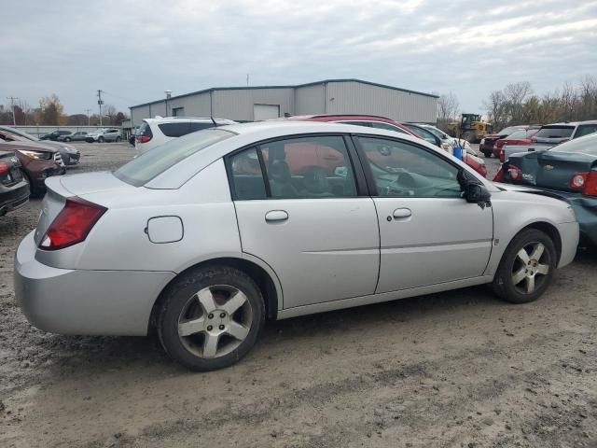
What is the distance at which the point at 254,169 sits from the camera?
10.9 ft

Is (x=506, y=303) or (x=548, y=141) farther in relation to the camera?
(x=548, y=141)

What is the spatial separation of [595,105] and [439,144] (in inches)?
2059

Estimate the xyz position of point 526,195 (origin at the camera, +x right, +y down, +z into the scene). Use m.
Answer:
(2.01, -0.25, 4.39)

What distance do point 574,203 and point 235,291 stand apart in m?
3.91

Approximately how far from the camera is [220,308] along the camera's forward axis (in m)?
3.13

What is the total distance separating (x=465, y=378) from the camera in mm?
3146

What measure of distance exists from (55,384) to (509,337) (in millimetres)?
3176

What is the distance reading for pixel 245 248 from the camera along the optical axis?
10.2 ft

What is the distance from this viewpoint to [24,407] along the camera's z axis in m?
2.82

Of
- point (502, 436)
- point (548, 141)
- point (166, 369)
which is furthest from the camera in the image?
point (548, 141)

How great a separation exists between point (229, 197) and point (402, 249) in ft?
4.48

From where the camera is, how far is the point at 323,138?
3648 millimetres

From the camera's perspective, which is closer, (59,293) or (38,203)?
(59,293)

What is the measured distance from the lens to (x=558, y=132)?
562 inches

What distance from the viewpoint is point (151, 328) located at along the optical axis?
123 inches

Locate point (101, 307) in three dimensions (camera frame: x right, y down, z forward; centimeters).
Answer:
(-114, 48, 288)

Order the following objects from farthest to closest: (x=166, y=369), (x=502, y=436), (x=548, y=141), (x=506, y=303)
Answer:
(x=548, y=141), (x=506, y=303), (x=166, y=369), (x=502, y=436)

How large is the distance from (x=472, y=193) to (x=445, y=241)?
443mm

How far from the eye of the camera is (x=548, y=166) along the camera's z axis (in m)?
5.63

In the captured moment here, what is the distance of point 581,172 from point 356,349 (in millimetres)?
3392

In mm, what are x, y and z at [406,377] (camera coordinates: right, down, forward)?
(686, 977, 3166)

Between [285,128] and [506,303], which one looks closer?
[285,128]
